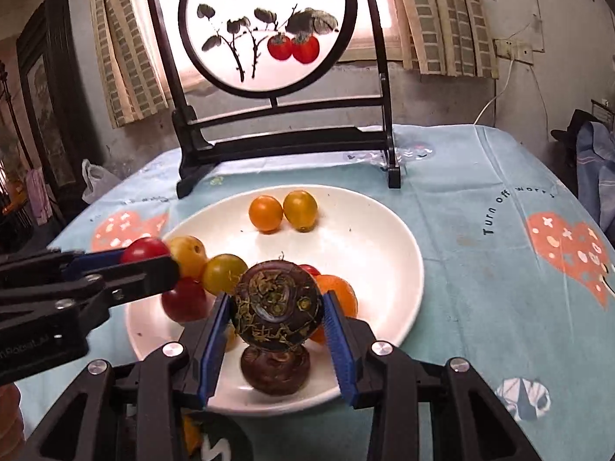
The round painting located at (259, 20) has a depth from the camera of 0.30 metres.
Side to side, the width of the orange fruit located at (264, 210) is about 0.04 metres.
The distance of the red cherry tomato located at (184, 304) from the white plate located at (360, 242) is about 0.17 metres.
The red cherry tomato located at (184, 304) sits 0.19 metres from the camera.
